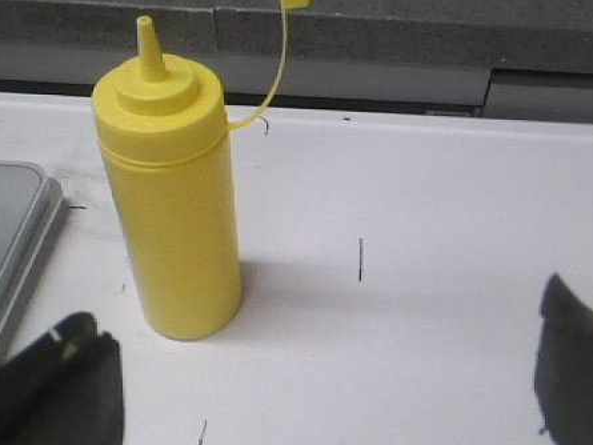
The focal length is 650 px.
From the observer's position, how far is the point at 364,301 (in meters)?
0.425

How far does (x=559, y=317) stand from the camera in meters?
0.106

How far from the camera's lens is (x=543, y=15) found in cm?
49.1

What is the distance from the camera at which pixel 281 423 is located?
36.9 centimetres

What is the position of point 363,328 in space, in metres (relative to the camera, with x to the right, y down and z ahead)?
(0.041, 0.065, 0.411)

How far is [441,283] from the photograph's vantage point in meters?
0.436

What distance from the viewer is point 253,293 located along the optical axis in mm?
429

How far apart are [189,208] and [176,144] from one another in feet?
0.132

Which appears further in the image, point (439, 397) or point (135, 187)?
point (439, 397)

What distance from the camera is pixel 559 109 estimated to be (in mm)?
552

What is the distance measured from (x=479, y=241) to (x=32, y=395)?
1.329 feet

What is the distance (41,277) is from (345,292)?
19.8 cm

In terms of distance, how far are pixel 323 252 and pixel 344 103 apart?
0.558 ft

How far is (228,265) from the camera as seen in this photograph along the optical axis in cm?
38.1

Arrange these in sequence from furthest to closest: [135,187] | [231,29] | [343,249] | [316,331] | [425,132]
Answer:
[425,132] > [231,29] > [343,249] > [316,331] > [135,187]

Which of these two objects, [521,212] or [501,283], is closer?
[501,283]

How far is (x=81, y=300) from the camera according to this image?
0.424m

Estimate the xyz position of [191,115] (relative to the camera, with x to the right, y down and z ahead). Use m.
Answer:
(-0.047, -0.048, 0.294)

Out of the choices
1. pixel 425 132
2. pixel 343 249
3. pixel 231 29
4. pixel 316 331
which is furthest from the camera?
pixel 425 132

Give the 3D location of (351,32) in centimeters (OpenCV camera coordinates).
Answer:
(4.2, -14.7, 49.8)

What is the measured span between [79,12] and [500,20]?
324mm
